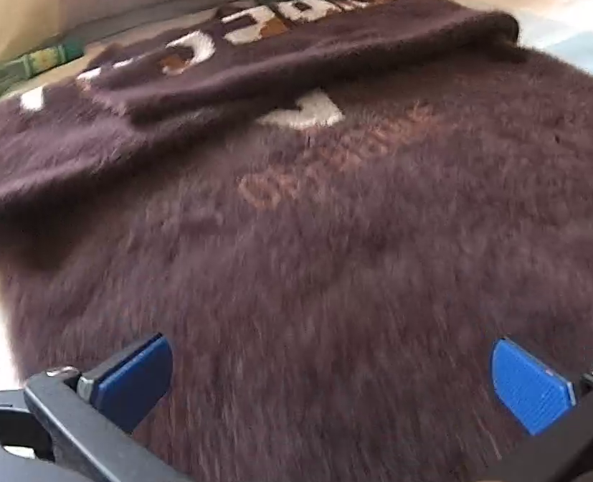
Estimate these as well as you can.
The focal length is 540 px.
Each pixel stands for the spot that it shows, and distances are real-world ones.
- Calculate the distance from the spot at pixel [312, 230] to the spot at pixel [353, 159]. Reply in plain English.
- Straight-line distance, the spot at pixel [312, 230] to the spot at pixel [353, 159]: 5.6 centimetres.
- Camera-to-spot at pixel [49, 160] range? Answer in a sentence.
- The range from the camera to the spot at pixel [49, 160] is 26.6 centimetres.
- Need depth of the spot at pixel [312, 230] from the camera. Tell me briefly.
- The spot at pixel [312, 230] sits 23.3 centimetres from the camera.
